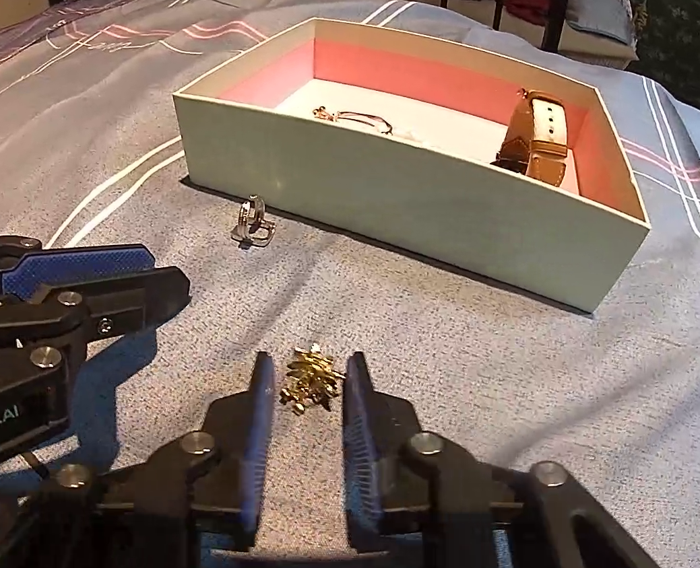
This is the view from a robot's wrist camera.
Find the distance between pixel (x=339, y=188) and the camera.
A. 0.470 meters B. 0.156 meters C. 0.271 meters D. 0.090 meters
B
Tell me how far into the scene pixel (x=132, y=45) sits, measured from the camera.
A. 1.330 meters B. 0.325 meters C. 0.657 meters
B
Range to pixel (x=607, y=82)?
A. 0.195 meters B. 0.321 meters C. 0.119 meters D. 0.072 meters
B
